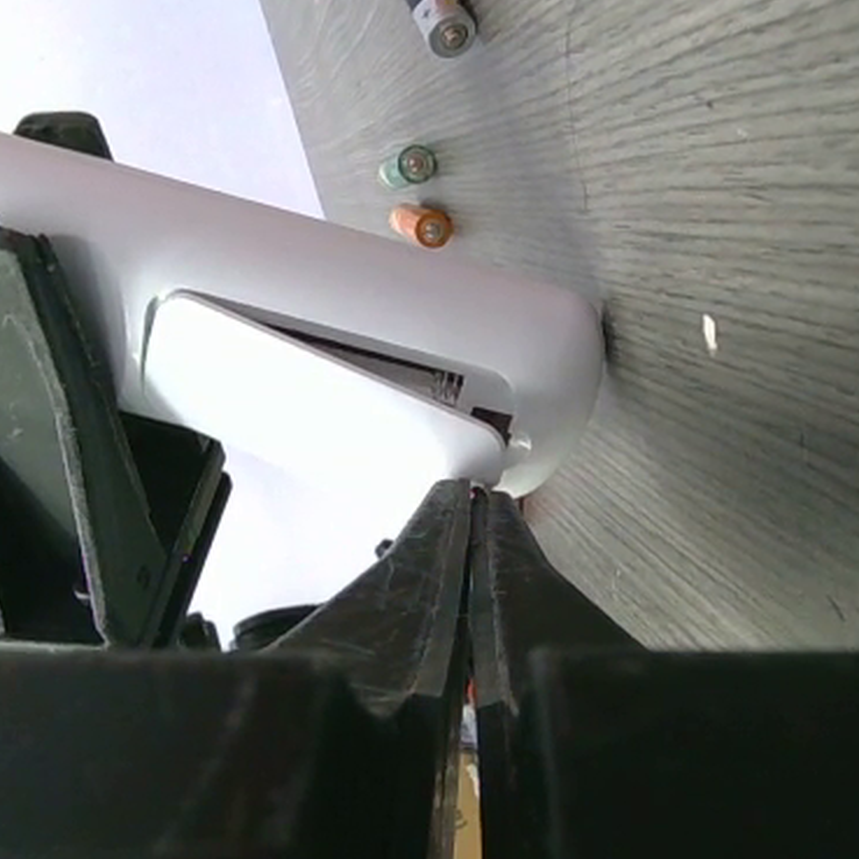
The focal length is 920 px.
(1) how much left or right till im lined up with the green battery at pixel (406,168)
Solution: left by 0.020 meters
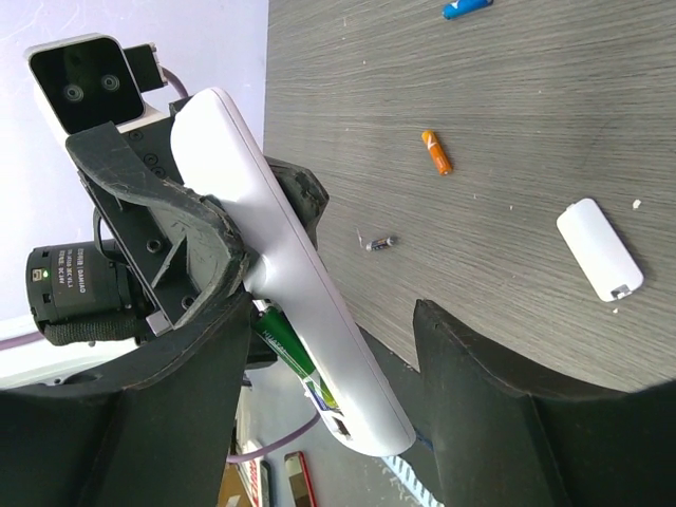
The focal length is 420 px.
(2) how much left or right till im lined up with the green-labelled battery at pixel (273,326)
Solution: left by 0.020 meters
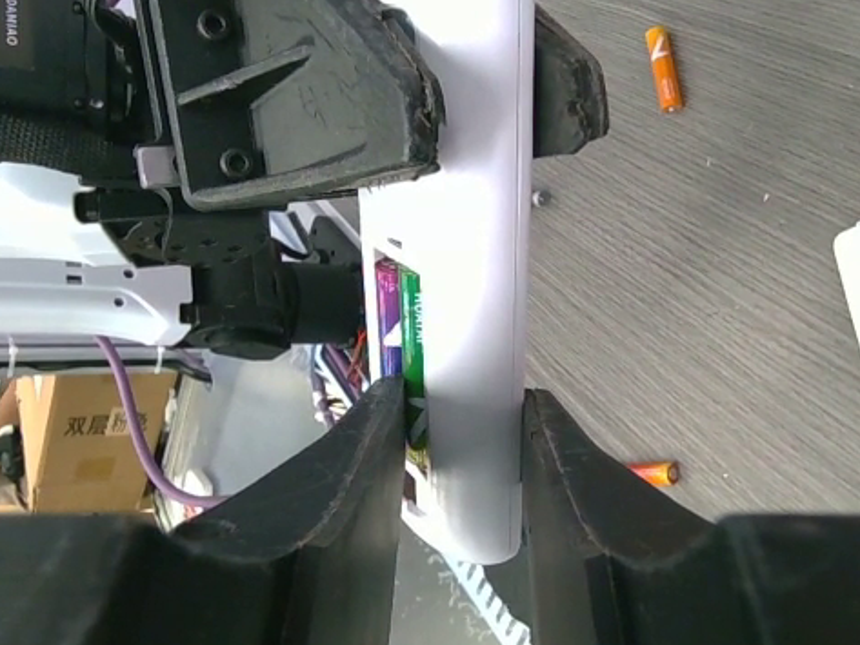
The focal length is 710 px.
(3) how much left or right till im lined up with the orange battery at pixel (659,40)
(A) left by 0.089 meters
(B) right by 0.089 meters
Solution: B
